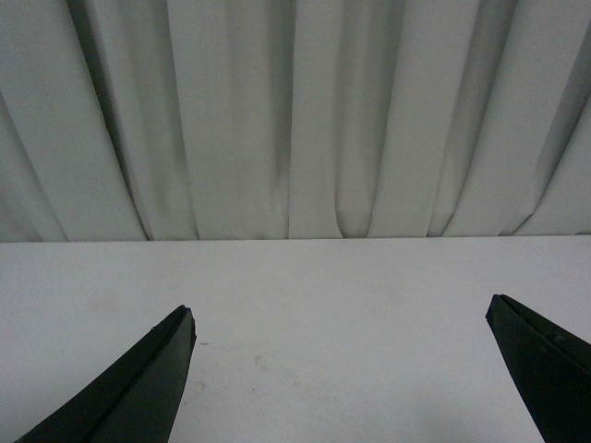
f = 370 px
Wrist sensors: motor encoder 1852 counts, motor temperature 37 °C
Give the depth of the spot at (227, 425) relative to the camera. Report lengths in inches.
13.3
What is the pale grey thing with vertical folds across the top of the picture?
It is a curtain.
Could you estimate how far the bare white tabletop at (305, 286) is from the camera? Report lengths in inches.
19.8
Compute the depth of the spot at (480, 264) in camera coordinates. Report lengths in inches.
21.3
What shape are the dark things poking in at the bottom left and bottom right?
They are long and flat-sided, narrowing as they reach in towards the middle.
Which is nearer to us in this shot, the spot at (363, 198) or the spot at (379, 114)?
spot at (379, 114)
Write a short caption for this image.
Empty white table before a grey curtain
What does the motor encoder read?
1852 counts
